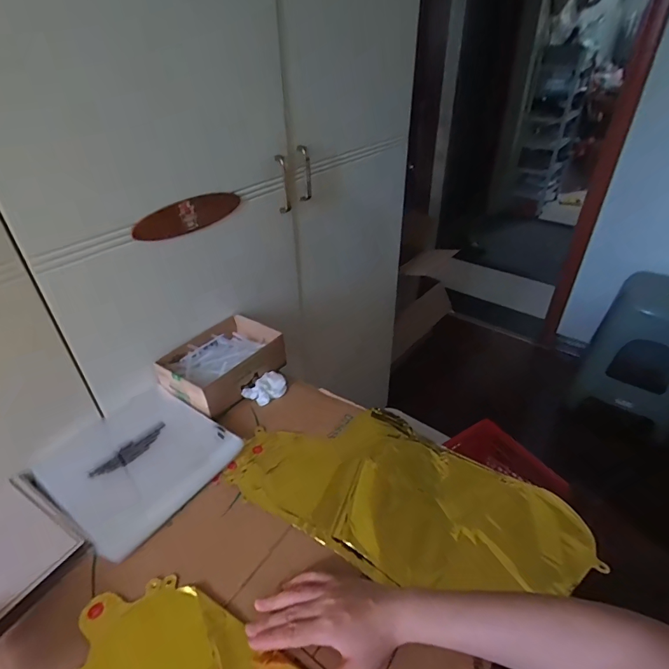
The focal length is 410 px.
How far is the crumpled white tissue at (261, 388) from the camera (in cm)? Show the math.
Edges: (245, 398), (281, 373)
Physical size ≈ 7.3 cm
Size in the image = √((281 − 245)² + (398 − 373)²) = 44 px
Distance = focal length × physical size ÷ size in the image = 410 × 7.3 ÷ 44 = 68.0 cm
